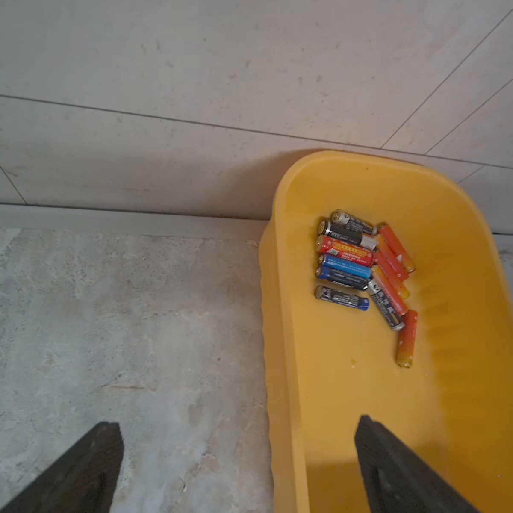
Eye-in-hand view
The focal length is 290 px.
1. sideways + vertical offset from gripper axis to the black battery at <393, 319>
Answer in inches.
right by 4.6, down by 1.9
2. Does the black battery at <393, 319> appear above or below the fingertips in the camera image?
Above
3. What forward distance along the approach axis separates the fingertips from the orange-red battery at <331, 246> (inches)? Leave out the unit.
5.6
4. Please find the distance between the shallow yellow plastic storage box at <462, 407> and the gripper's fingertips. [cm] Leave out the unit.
21.2
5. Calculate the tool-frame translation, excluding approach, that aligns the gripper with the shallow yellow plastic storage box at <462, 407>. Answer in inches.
right by 6.5, down by 3.9
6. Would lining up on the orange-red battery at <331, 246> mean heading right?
Yes
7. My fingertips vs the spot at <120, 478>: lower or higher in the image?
Higher
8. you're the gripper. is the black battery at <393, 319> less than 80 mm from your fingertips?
No
